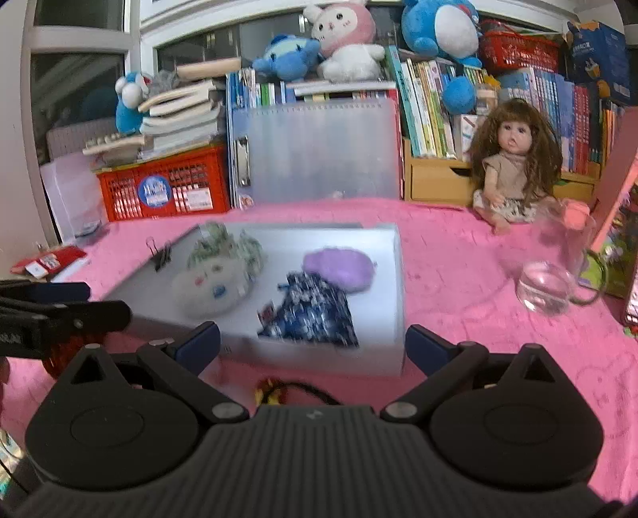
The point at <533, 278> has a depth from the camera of 25.8 cm.
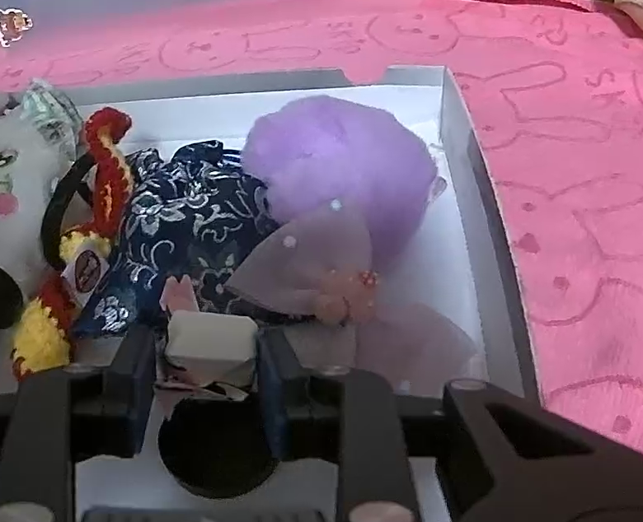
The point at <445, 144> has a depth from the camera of 25.8 cm.
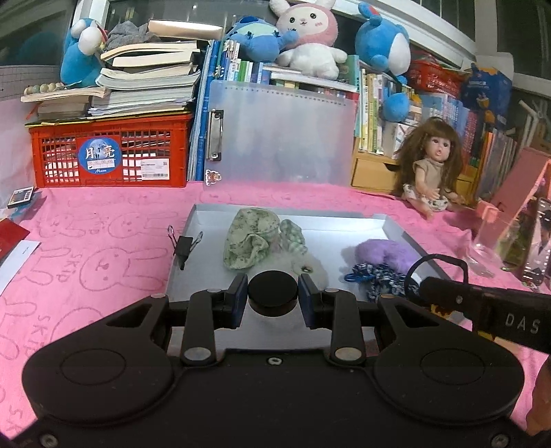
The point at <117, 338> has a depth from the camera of 5.8 cm.
